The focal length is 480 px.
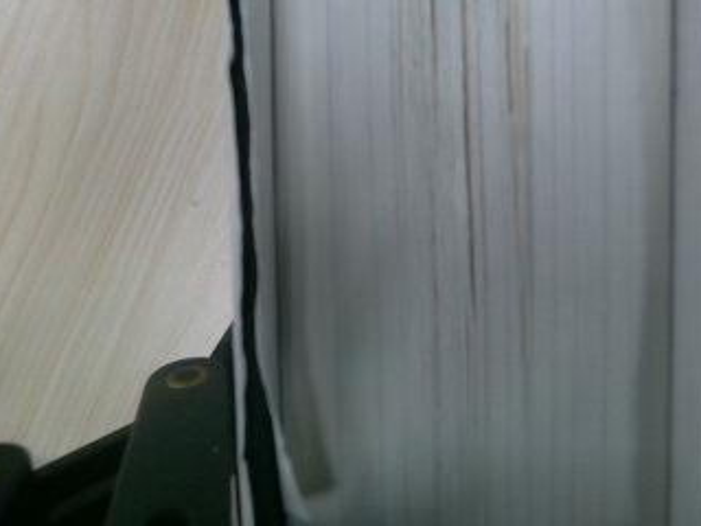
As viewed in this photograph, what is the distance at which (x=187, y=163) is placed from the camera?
254 mm

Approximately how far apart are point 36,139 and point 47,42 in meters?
0.052

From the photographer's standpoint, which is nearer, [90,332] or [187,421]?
[187,421]

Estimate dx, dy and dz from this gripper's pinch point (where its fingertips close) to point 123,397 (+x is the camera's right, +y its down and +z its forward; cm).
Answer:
(-13.3, 6.3, 14.0)

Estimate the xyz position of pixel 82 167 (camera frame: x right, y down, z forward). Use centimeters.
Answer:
(-14.2, -5.0, 25.6)

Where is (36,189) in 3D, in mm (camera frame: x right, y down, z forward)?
(-166, -39, 257)

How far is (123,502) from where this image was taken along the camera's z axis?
0.051 m

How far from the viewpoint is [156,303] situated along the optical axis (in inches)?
9.96

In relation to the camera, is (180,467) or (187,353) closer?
(180,467)

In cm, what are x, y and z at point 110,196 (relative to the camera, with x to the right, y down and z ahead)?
(-12.6, -3.5, 25.5)

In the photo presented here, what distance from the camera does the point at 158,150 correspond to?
0.836 feet

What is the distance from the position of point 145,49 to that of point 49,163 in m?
0.079

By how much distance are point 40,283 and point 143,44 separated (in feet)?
0.452

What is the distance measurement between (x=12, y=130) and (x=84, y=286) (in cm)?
9.2

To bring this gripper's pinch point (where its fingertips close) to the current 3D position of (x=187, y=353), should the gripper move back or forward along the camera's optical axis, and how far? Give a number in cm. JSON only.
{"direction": "forward", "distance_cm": 13.9}

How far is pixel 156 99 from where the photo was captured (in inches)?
10.05

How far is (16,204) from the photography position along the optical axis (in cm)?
25.7

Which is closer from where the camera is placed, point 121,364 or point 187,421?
point 187,421

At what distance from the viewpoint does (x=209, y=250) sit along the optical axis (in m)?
0.252

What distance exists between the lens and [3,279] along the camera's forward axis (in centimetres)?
25.7

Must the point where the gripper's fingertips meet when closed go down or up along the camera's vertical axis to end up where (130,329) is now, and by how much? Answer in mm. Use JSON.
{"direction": "down", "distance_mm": 27}

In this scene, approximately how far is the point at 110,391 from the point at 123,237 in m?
0.081

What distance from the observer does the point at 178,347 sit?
252mm

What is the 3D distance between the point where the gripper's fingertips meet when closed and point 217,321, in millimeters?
163

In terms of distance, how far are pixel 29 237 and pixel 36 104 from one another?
7.1 cm
